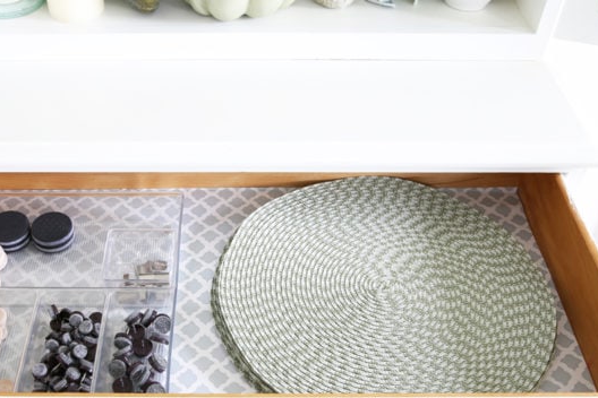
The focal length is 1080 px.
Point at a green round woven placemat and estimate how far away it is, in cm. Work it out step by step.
Pixel: (381, 295)
Edges: (214, 278), (554, 312)
Apparent size = sqrt((554 - 214)^2 + (312 - 278)^2) = 342 px
Real size ≈ 38.0 cm
Depth = focal length * real size / apparent size = 1080 * 38.0 / 342 = 120.0 cm
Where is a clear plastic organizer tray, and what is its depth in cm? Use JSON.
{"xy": [53, 291], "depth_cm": 120.3}
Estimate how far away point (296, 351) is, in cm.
115.9
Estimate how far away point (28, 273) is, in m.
1.24
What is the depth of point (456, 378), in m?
1.13
